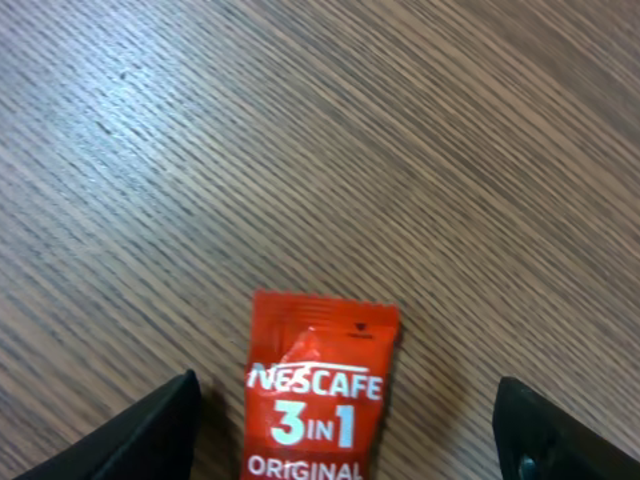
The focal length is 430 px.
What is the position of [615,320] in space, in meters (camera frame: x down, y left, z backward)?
(0.022, -0.079, -0.110)

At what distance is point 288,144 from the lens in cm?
11.3

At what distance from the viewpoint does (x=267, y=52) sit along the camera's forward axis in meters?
0.12

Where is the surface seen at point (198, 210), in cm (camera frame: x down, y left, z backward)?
(-0.7, 3.0, -10.9)

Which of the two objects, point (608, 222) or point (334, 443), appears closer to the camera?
point (334, 443)

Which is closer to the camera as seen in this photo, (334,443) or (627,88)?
(334,443)

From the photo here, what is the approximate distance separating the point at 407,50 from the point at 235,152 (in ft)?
0.19

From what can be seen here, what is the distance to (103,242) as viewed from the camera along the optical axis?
0.349ft

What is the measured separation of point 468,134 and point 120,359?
10.5 cm

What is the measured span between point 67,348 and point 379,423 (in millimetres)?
74

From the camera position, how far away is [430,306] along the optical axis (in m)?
0.11

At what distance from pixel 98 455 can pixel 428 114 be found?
4.13 inches

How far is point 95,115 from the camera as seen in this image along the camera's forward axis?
4.42 inches

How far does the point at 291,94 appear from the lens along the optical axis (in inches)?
4.57

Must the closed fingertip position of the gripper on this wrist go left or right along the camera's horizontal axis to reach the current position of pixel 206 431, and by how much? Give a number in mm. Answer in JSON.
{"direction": "left", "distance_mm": 32}

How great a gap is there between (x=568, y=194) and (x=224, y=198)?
93mm

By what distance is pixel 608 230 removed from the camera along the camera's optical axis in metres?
0.11

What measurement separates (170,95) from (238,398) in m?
0.08

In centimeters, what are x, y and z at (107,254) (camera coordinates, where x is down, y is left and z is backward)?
(0.3, 5.0, -10.6)

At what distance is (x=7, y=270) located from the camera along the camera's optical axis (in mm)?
104

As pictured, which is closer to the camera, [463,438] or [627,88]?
[463,438]

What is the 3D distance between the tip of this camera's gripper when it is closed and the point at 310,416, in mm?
9

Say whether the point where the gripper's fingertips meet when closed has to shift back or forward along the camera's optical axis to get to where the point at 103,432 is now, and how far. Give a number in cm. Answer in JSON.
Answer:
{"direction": "back", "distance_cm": 2.6}

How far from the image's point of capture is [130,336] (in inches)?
4.05

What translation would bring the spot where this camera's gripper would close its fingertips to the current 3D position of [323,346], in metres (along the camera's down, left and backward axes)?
(-0.011, 0.005, -0.003)
